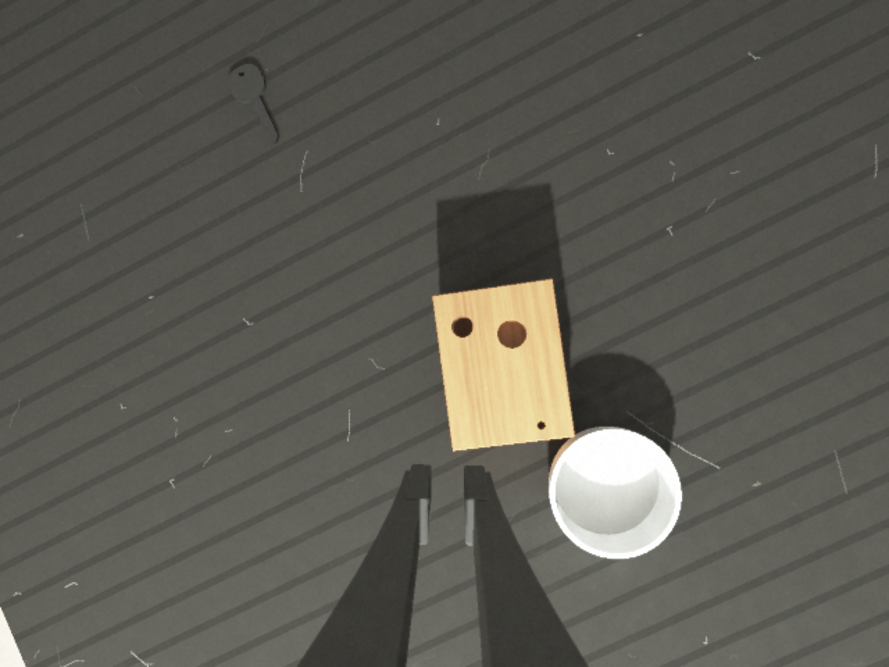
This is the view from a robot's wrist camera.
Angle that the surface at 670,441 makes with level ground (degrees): 0
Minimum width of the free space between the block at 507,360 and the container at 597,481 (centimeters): 0.5
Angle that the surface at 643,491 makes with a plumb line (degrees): 90
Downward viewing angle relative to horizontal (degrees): 84
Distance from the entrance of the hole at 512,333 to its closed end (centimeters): 1.0
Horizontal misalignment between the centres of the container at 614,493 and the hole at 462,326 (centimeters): 12.3
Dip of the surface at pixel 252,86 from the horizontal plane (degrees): 1
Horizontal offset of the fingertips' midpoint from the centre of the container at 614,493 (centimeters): 8.8
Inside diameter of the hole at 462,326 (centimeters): 1.2
